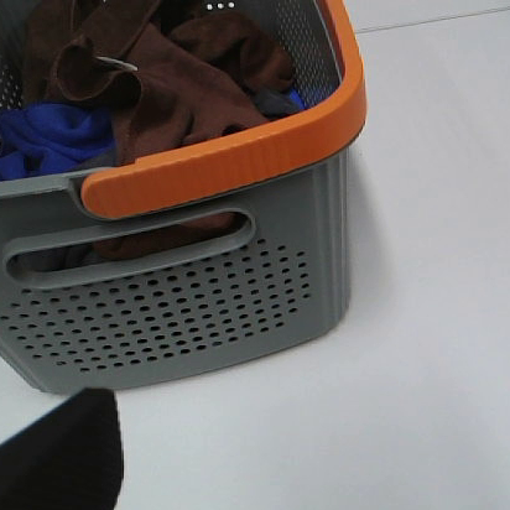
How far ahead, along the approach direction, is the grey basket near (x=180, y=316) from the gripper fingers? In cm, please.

22.7

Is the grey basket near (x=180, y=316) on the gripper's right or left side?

left

